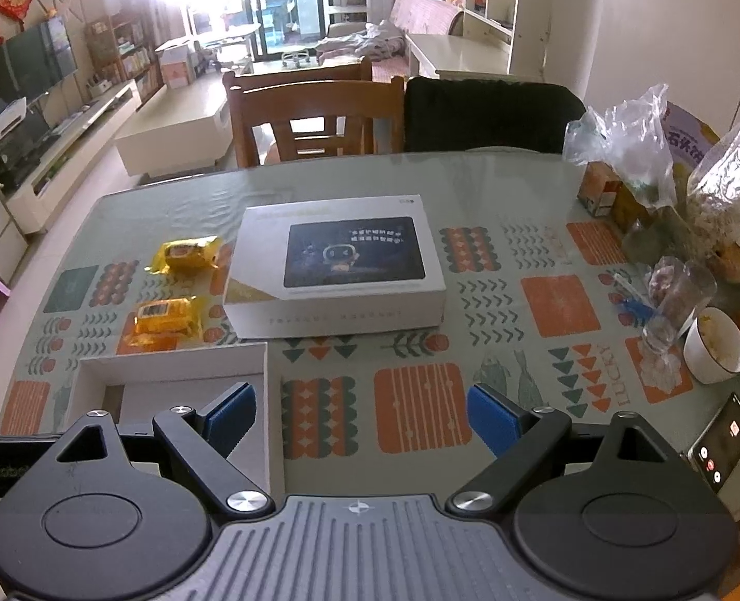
Guess how far the surface at [52, 218] is from the lens.
Answer:
approximately 187.4 cm
Along the viewing direction, how far away is the surface at [590, 119]?
Answer:
approximately 62.2 cm
Estimate the distance that separates the surface at [350, 205] and the surface at [417, 20].
Answer:
approximately 232.9 cm
What's the camera's distance to the surface at [417, 20]?
Answer:
approximately 206.3 cm
Which of the surface at [266, 244] and the surface at [190, 277] is at the front, depth-wise?
Answer:
the surface at [266, 244]
Say how far the surface at [190, 277] is from the surface at [266, 244].
Answer:
approximately 16.3 cm
Estimate how far from the lens the surface at [470, 309] is.
Answer:
approximately 49.0 cm
How far is the surface at [470, 309] to the surface at [590, 119]?
Answer:
approximately 49.8 cm
